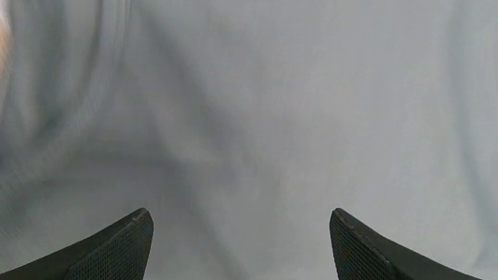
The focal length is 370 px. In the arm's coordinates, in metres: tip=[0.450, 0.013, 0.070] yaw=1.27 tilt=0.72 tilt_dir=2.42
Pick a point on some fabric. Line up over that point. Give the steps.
Fabric: pixel (238, 90)
Where the gripper would land: (210, 184)
Offset right in the image ≈ 0.015 m
Offset up in the image ≈ 0.049 m
Image right, in the arm's axes = (cos(yaw), sin(yaw)) = (cos(1.27), sin(1.27)) = (0.296, 0.955)
Image up, in the arm's axes = (-sin(yaw), cos(yaw)) = (-0.955, 0.296)
Move = offset right × image right + offset up × image up = 0.015 × (0.296, 0.955) + 0.049 × (-0.955, 0.296) = (-0.042, 0.029) m
New position = tip + move = (0.450, 0.013) + (-0.042, 0.029) = (0.408, 0.042) m
Length of the move = √((-0.042)² + 0.029²) = 0.051 m
Lined up to begin with (within 0.02 m)? 0.051 ≥ 0.02, so no
